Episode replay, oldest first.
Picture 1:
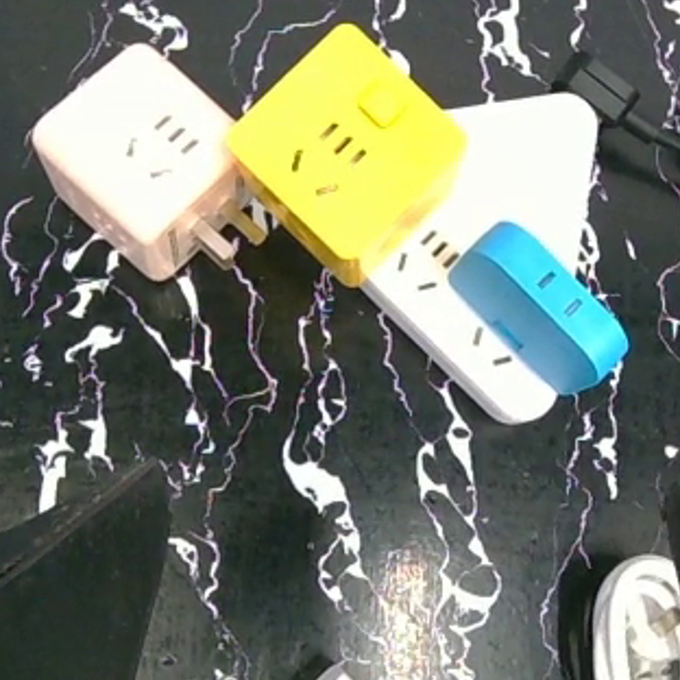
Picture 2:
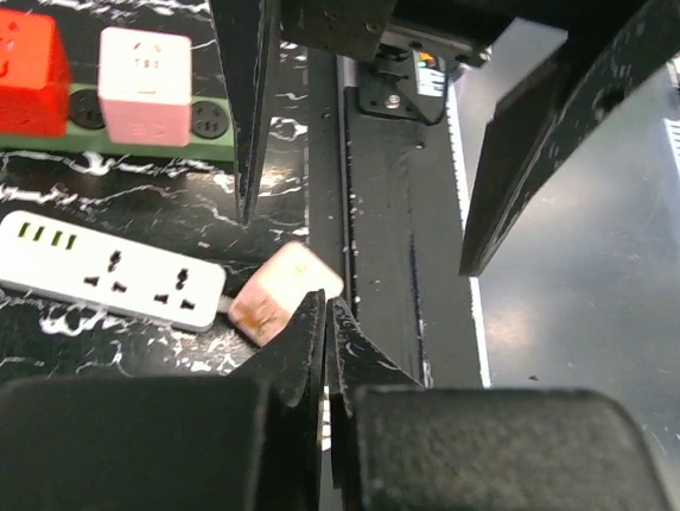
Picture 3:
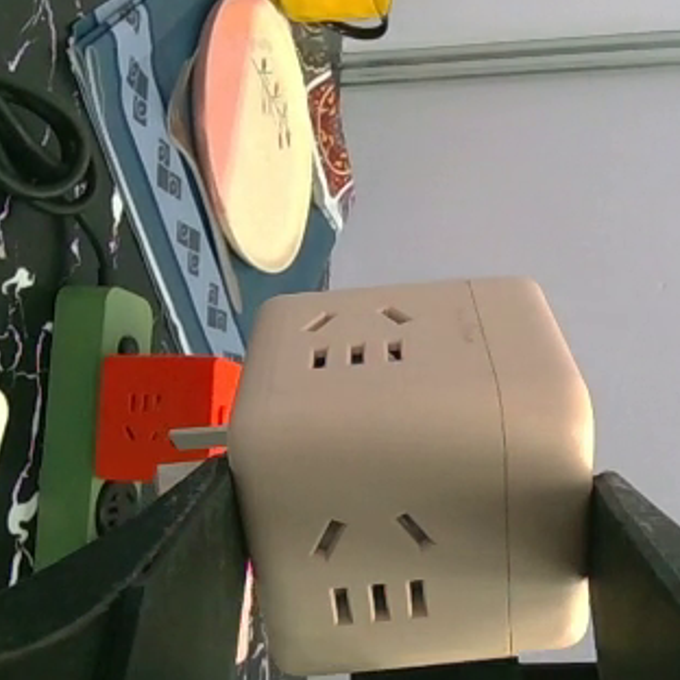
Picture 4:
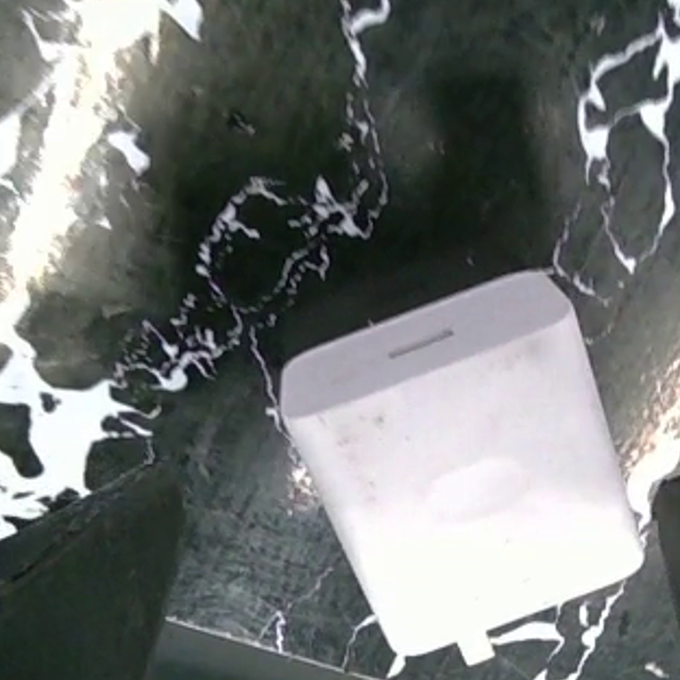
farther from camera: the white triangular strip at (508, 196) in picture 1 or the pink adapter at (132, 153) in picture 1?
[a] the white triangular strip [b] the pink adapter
a
